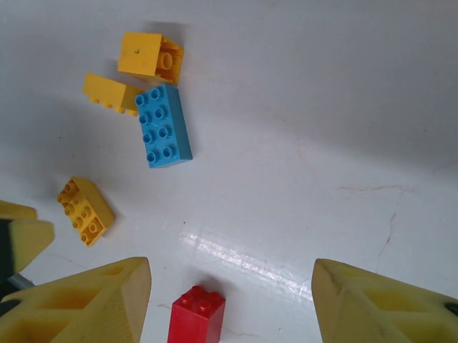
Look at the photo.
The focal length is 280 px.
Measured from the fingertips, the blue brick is 15 cm away.
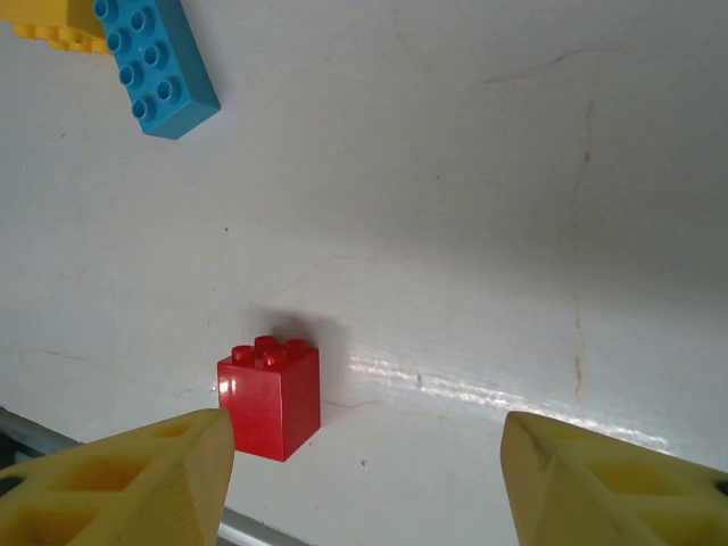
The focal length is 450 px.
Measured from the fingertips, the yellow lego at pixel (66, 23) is 22 cm away.
